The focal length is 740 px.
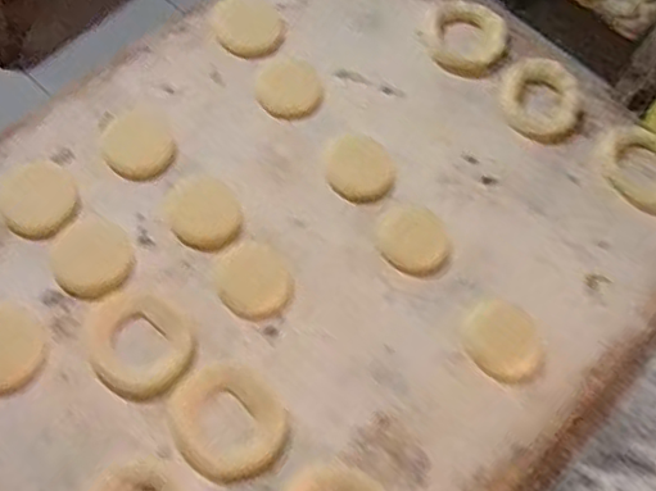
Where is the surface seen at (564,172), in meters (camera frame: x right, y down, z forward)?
(0.177, -0.060, 0.609)

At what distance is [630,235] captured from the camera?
1.955 ft

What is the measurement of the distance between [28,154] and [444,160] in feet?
1.06

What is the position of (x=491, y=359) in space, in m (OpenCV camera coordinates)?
(0.105, 0.075, 0.536)

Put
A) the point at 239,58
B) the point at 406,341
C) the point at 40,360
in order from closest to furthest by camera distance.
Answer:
the point at 40,360, the point at 406,341, the point at 239,58

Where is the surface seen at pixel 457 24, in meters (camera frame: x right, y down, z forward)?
(0.107, -0.191, 0.642)

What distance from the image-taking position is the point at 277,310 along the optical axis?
521 mm

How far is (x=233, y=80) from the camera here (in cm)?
58.7

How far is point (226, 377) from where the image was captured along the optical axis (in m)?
0.49

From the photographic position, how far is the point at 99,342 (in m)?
0.48

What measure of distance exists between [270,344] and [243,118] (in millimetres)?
182

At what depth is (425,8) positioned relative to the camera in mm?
644

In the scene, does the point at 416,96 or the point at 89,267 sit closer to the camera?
the point at 89,267

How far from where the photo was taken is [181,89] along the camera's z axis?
0.57 metres

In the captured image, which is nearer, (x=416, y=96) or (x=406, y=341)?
(x=406, y=341)

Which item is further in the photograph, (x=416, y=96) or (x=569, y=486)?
(x=416, y=96)

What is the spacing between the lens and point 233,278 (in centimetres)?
52.2

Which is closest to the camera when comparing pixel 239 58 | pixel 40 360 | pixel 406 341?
pixel 40 360

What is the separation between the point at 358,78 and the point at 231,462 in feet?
1.04

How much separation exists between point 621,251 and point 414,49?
0.728 feet

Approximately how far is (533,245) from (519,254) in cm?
1.5

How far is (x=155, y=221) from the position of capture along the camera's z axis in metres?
0.53

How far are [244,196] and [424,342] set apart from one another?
6.43 inches
